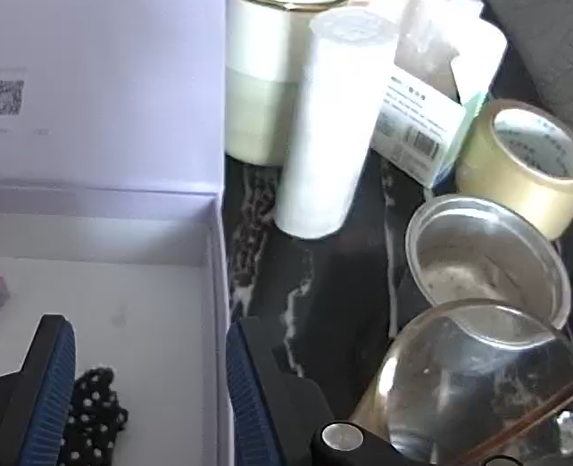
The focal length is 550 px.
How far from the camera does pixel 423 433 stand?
17.3cm

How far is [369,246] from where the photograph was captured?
33.9 centimetres

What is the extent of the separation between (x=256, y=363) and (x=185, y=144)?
17.3 cm

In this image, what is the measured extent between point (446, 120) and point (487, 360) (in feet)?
0.68

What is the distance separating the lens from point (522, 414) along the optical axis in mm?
179

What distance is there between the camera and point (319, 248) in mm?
331

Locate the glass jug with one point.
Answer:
(490, 397)

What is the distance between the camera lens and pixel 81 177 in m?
0.25

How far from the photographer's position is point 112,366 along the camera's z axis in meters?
0.25

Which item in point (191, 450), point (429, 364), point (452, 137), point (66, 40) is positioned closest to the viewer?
point (429, 364)

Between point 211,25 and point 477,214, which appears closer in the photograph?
point 211,25

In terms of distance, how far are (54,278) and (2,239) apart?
1.40 inches

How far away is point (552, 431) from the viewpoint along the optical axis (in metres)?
0.18

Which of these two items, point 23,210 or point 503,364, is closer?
point 503,364

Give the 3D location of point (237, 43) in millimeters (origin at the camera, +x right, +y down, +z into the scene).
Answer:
(-24, -105, 292)

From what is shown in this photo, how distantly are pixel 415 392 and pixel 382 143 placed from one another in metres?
0.26

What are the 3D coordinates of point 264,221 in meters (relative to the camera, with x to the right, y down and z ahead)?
(-0.013, -0.007, 0.337)

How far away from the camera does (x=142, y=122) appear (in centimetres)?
25.4
